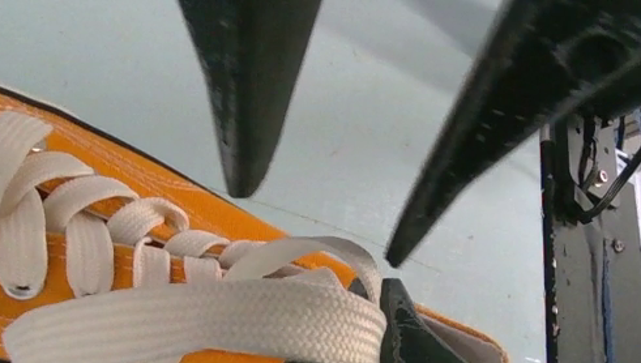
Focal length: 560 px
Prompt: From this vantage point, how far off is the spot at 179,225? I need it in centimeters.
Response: Approximately 18.1 cm

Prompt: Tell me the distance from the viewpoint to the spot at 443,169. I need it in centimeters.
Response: Approximately 10.4 cm

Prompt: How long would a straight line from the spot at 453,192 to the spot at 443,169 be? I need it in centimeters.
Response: Approximately 0.7 cm

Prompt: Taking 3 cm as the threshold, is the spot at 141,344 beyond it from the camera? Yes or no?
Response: Yes

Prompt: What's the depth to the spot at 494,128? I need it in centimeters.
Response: Approximately 9.3 cm

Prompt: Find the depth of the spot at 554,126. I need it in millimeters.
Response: Approximately 424 mm

